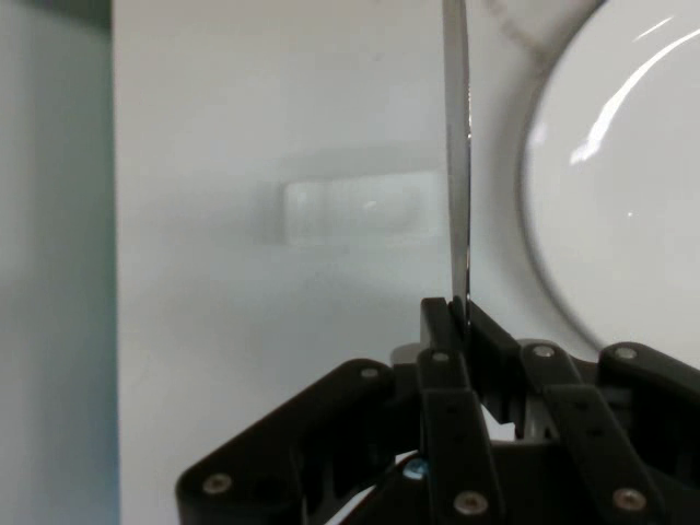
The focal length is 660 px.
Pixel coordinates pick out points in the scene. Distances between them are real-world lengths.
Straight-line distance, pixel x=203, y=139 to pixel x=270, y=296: 9.1 cm.
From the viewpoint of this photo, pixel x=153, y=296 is 36.4 cm away.
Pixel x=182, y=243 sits 35.7 cm from the camera.
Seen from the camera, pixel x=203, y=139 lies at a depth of 35.0 cm.
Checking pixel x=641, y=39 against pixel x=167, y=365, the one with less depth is pixel x=641, y=39.
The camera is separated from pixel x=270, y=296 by 34.3 cm.
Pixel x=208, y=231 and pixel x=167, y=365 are 7.8 cm apart.
